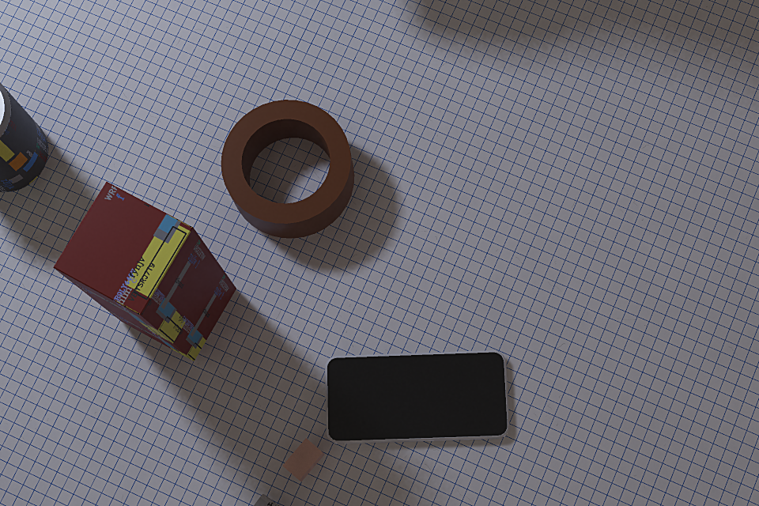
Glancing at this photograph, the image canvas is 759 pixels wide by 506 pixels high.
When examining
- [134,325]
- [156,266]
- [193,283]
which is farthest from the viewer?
[134,325]

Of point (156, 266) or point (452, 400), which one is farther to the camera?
point (452, 400)

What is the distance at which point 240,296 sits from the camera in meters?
1.074

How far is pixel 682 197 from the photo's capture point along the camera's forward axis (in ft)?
3.538

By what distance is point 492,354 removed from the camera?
1.043 m

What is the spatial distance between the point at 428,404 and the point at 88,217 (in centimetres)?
32.8

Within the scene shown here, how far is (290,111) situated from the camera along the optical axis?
3.488 ft

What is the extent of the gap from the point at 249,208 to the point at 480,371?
23.9 cm

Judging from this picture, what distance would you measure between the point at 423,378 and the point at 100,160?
0.352m

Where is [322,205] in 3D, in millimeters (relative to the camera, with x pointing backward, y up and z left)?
(-1041, 40, 48)

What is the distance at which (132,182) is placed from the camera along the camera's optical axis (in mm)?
1104

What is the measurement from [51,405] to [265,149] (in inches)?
11.44

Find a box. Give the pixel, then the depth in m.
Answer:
(147, 270), 0.875 m

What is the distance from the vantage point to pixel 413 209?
108.6 cm

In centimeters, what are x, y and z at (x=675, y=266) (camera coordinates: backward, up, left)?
(-106.3, -1.2, -25.5)

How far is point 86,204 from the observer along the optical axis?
1101mm

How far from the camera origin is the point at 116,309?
94.8cm

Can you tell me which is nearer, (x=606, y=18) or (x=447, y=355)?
(x=447, y=355)
